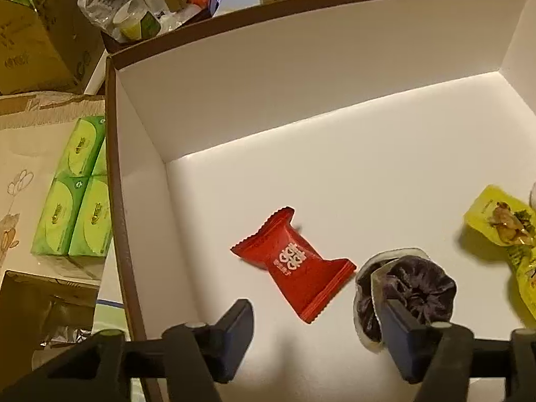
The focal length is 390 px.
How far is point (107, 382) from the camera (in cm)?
6.5
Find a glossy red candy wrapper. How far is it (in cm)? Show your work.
Location: (295, 266)
Opposite edges: (261, 226), (333, 297)
Apparent span = √((333 − 261)² + (297 − 226)²) = 101 px
Real span ≈ 6.4 cm
Distance from the camera = focal length × real span / apparent span = 390 × 6.4 / 101 = 24.7 cm
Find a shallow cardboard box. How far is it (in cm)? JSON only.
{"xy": [277, 91], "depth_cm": 28.2}
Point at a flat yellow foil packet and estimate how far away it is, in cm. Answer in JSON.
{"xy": [522, 255], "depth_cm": 24.5}
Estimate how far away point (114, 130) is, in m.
0.184
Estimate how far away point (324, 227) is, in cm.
27.7
